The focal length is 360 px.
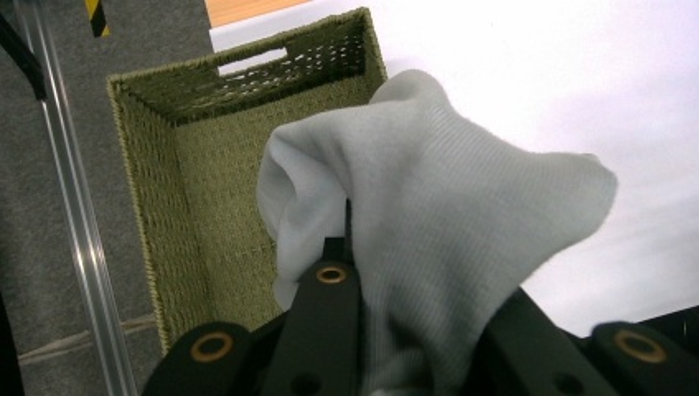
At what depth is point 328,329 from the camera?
6.1cm

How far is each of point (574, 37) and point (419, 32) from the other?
197 millimetres

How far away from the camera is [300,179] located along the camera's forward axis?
10.3cm

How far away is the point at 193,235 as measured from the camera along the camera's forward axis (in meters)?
0.429

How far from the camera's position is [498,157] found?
7.3cm

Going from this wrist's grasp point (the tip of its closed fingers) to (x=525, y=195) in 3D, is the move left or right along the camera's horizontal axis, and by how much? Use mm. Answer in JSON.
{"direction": "right", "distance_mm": 24}

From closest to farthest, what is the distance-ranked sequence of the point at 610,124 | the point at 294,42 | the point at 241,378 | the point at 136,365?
the point at 241,378 → the point at 294,42 → the point at 610,124 → the point at 136,365

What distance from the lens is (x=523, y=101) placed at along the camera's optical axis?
0.446 metres

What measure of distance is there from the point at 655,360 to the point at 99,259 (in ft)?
4.401

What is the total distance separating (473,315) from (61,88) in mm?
1476

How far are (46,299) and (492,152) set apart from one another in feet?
4.844

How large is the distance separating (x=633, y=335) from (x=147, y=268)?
348mm

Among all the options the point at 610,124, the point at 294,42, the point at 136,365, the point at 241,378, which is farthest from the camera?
the point at 136,365

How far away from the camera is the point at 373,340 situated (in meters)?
0.076

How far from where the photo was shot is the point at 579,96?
44.5 cm

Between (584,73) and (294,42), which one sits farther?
(584,73)

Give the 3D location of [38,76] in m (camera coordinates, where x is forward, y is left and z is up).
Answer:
(1.114, 0.975, 0.381)

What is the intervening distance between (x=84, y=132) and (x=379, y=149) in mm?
1376

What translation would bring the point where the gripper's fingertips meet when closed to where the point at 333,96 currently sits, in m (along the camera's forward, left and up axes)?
(0.333, 0.029, 0.134)

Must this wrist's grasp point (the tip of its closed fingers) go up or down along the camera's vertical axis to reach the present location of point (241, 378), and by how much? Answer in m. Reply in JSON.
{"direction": "down", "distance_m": 0.022}

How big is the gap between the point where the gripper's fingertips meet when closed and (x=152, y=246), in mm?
293

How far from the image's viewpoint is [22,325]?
3.669 feet

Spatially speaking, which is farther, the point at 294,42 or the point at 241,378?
the point at 294,42

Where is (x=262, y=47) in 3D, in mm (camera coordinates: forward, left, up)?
(351, 85, 149)

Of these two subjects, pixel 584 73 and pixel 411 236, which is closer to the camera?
pixel 411 236

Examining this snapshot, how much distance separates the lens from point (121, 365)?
3.565 feet

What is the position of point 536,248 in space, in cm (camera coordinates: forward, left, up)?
(6.6, -3.5, -0.9)
